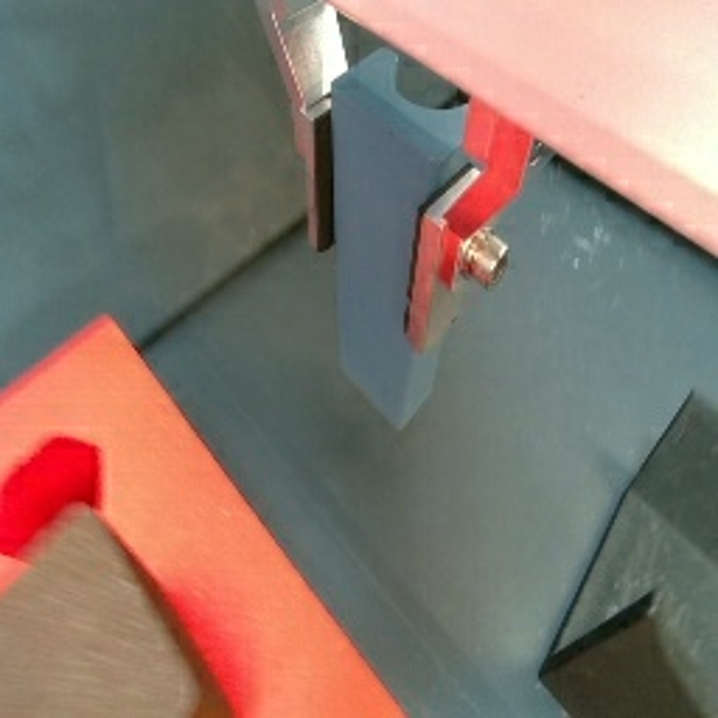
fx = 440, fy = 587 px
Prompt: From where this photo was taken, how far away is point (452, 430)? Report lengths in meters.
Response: 0.215 m

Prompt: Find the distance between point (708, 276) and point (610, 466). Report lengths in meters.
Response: 0.135 m

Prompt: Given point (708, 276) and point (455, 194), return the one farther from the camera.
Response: Point (708, 276)

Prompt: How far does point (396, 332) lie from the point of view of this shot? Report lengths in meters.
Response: 0.164 m

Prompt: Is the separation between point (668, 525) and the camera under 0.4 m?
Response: Yes

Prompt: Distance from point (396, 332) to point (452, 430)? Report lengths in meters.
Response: 0.069 m

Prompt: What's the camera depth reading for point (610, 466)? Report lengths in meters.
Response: 0.207 m

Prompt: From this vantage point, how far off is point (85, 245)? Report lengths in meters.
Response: 0.211 m

